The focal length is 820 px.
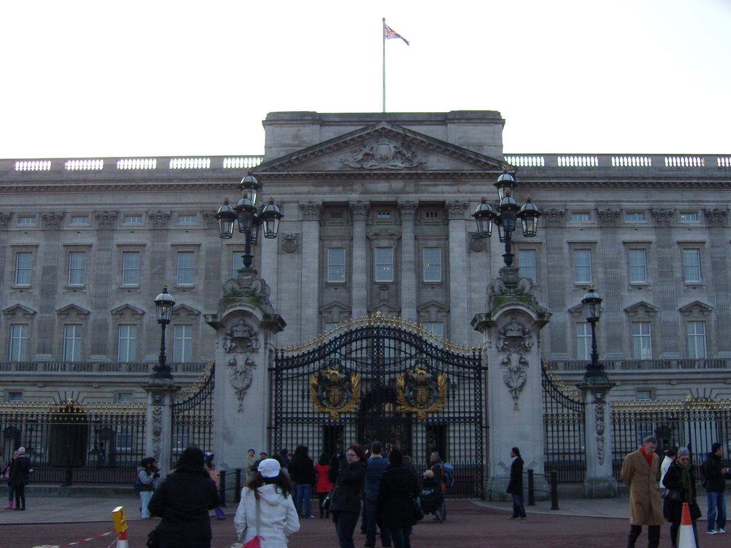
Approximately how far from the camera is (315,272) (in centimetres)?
4945

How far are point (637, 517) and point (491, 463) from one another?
8845mm

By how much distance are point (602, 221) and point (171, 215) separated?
90.7 ft

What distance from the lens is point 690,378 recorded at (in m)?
49.2

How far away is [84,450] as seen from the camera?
106 ft

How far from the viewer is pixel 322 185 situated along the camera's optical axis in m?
50.6

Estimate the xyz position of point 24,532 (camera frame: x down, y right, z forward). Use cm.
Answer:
(529, -697, 1697)

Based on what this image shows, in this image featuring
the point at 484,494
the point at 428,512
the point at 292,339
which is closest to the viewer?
the point at 428,512

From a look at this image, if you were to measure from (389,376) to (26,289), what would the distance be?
3332 centimetres

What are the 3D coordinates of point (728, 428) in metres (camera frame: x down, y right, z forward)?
(6.53, 15.39, 34.52)

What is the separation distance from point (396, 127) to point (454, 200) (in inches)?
224

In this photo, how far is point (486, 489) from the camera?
21.0 m

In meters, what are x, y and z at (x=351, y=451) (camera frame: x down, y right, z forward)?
(2.75, -0.21, 12.71)

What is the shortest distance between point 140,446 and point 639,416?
87.5 feet

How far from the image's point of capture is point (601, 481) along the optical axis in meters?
22.0

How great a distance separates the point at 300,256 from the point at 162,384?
27.6 metres

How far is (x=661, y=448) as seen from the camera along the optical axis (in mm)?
30625

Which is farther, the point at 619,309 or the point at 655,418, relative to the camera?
the point at 619,309

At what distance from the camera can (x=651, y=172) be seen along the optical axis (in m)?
52.4

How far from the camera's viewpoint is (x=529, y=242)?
170 feet

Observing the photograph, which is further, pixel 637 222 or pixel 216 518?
pixel 637 222

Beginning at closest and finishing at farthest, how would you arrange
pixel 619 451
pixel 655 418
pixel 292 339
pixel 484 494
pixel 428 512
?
pixel 428 512 → pixel 484 494 → pixel 655 418 → pixel 619 451 → pixel 292 339

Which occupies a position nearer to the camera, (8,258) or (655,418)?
(655,418)
